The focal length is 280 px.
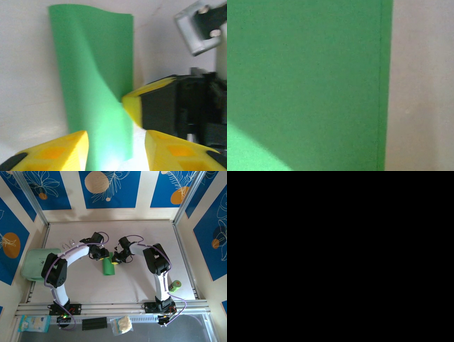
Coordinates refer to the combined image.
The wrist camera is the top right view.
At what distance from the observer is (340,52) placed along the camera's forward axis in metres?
0.069

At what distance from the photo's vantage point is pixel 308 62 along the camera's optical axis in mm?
79

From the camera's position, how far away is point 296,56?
82 mm

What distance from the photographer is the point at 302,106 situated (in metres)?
0.089

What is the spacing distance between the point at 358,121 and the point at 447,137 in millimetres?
24

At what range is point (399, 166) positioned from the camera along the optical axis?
0.066 meters

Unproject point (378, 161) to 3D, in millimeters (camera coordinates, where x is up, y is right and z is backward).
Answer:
(-20, 10, -71)

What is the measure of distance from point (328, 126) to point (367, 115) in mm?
17

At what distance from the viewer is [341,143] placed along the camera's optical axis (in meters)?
0.079

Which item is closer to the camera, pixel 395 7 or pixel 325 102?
pixel 395 7

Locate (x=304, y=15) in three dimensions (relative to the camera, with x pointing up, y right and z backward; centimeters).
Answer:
(1.8, -1.0, -7.4)

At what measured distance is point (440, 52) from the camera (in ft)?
0.163

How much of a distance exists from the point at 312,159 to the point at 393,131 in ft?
0.127

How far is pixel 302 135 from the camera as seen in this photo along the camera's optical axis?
93 mm

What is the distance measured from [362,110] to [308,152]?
33 millimetres

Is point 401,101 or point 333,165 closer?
point 401,101
